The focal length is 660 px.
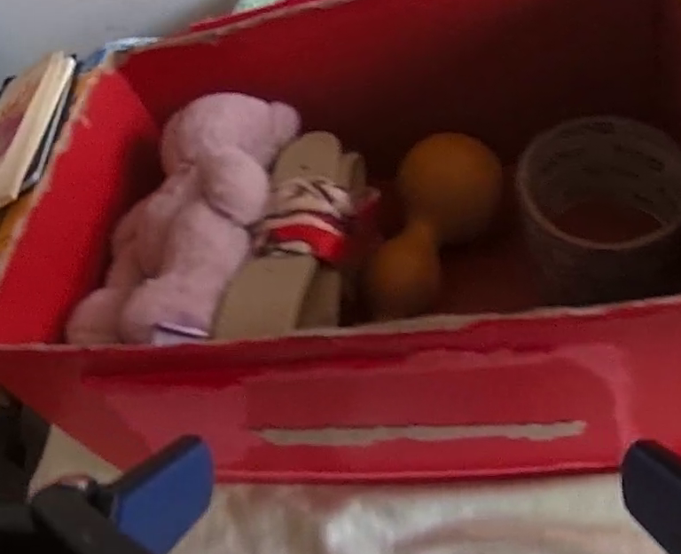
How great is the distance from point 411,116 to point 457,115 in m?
0.024

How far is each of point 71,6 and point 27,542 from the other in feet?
2.559

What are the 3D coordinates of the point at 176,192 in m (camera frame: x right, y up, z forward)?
(-0.075, 0.038, 0.292)

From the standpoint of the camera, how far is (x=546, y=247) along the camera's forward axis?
0.271 metres

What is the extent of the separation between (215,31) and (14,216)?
29.6 cm

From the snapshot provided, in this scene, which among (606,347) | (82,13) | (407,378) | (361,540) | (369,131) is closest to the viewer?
(606,347)

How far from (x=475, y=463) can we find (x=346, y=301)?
93 mm

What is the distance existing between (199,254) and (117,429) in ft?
0.272

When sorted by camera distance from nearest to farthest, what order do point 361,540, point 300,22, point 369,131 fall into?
point 361,540
point 300,22
point 369,131

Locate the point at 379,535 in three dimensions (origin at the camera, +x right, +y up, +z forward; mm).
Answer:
(15, -111, 269)

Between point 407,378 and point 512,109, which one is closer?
point 407,378

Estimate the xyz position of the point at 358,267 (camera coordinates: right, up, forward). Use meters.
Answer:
(0.008, 0.004, 0.306)

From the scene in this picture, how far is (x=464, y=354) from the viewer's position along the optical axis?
0.180 meters

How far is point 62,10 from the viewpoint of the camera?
0.716 m

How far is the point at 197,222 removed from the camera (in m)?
0.272

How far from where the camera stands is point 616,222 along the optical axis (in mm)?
299

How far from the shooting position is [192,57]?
1.086 feet

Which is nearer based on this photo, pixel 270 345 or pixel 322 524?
pixel 270 345

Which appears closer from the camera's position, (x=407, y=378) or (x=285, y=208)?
(x=407, y=378)

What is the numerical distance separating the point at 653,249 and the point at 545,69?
11.3 cm

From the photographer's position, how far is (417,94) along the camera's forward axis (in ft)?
1.075

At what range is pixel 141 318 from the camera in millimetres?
247

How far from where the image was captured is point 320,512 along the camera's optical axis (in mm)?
284
